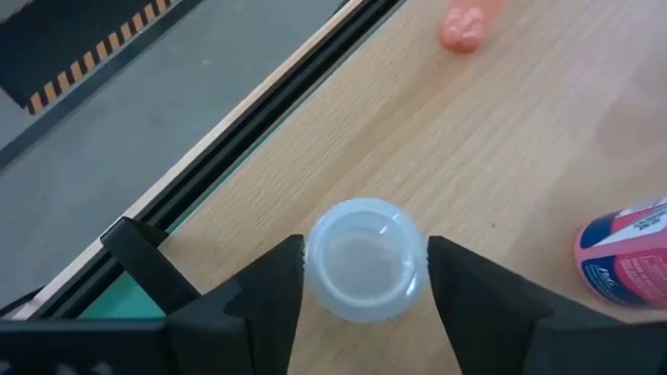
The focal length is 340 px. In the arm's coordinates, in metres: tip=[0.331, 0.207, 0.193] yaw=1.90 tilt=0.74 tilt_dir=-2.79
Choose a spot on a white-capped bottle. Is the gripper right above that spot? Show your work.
White-capped bottle: at (366, 258)
Where the gripper would land: (366, 253)
Error right in the image ~ 0.000 m
Error up in the image ~ -0.001 m
Image right, in the arm's axes = (cos(yaw), sin(yaw)) = (cos(1.90), sin(1.90)) = (-0.323, 0.946)
Image up, in the arm's axes = (-sin(yaw), cos(yaw)) = (-0.946, -0.323)
Move = error right * image right + error up * image up = 0.000 * (-0.323, 0.946) + (-0.001) * (-0.946, -0.323) = (0.001, 0.000) m
Target = tip + move = (0.331, 0.207) + (0.001, 0.000) = (0.332, 0.207) m
Length of the move = sqrt(0.001**2 + 0.000**2) = 0.001 m
Lined up (within 0.02 m)? 0.001 < 0.02, so yes
